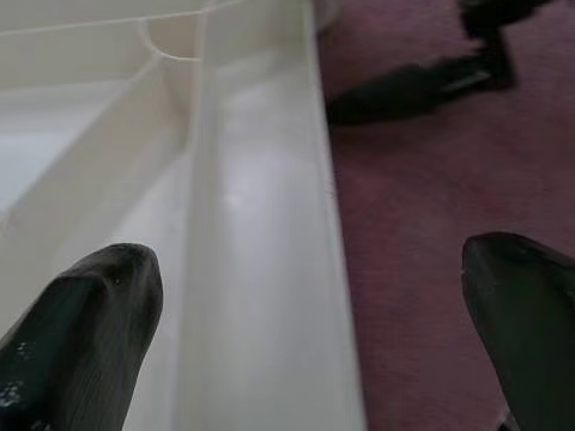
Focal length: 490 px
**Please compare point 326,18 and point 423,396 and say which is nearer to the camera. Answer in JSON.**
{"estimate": "point 423,396"}

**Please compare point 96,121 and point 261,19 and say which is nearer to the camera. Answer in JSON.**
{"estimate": "point 96,121"}

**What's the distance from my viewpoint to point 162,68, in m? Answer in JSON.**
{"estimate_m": 0.231}

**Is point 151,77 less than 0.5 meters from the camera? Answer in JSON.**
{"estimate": true}

